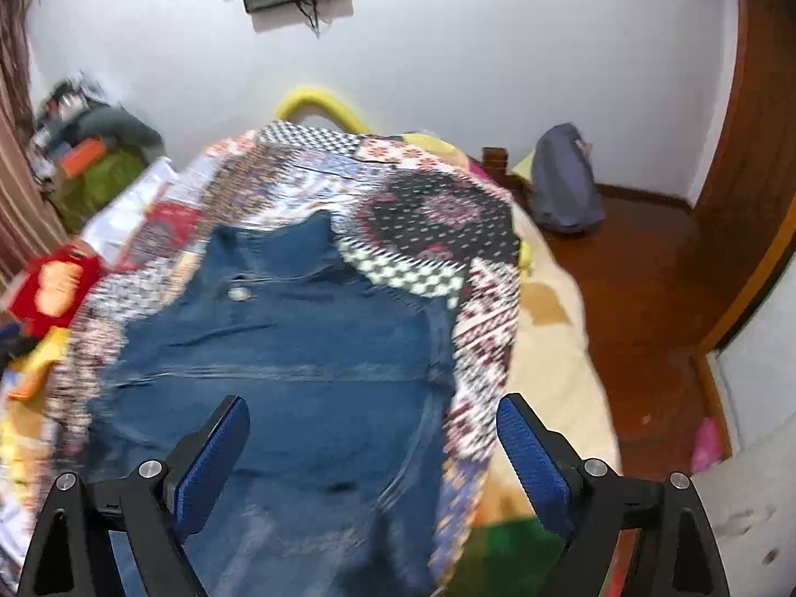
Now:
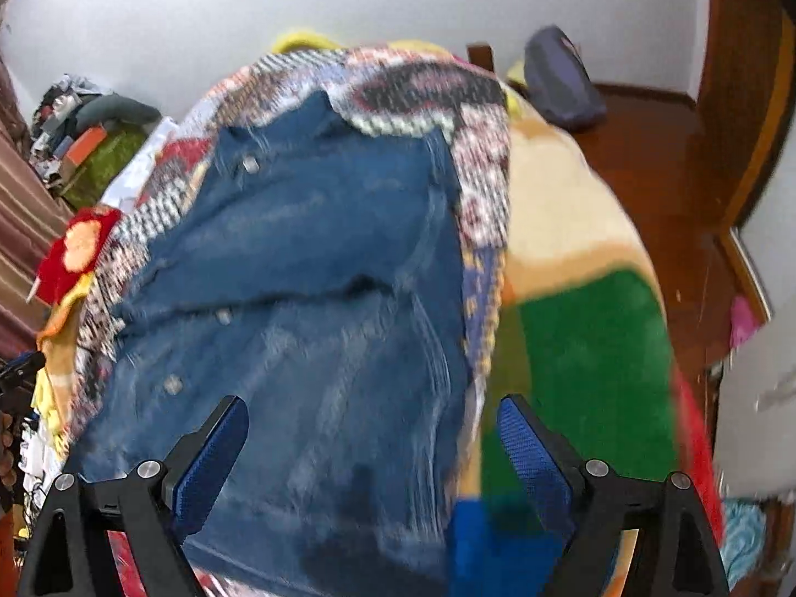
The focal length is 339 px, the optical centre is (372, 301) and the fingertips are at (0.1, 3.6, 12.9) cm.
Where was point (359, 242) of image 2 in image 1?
[345, 440]
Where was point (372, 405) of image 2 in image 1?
out of view
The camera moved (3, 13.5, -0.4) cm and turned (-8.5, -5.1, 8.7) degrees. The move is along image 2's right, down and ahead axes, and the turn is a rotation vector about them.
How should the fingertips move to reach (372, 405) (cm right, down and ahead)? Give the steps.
Match in image 1: out of view, so can't triangulate
Estimated depth ≈ 21.0 cm
Right of the camera ≈ 0.0 cm
Down from the camera ≈ 6.6 cm
From the fingertips = (right, down, depth) - fingertips = (0.0, 6.6, 21.0) - (0.1, 3.6, 12.9) = (-0.1, 3.0, 8.1) cm
Is that point where the fingertips would close? no
